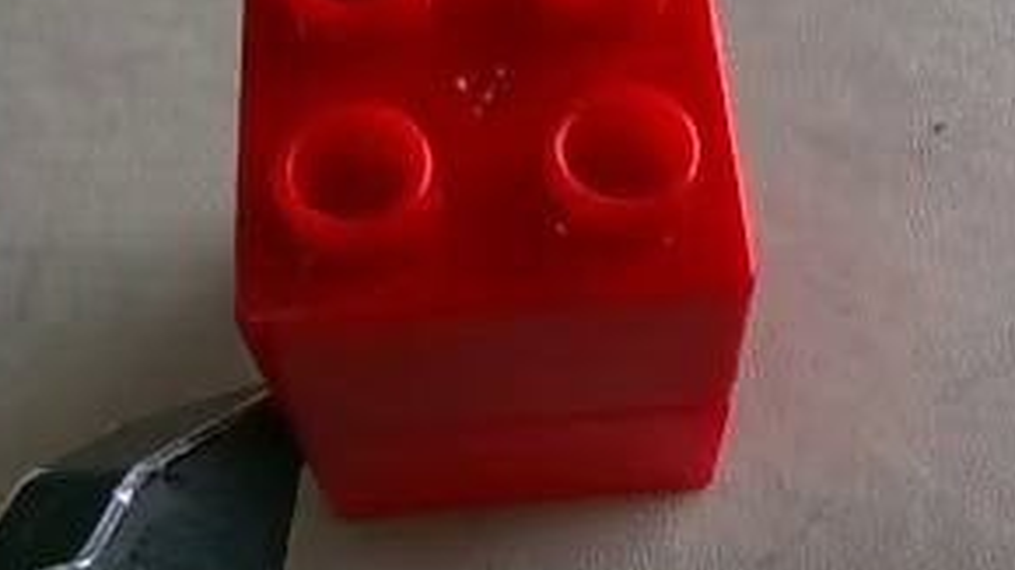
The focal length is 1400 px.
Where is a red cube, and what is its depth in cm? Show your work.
Position in the image: (491, 180)
Edges: (241, 214), (741, 190)
Size in the image = √((741 - 241)² + (214 - 190)²) = 501 px
Physical size ≈ 2.9 cm
Distance = focal length · physical size / size in the image = 1400 · 2.9 / 501 = 8.1 cm
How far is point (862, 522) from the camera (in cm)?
10.8
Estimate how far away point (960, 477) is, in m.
0.11
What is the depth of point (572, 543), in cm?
10.6
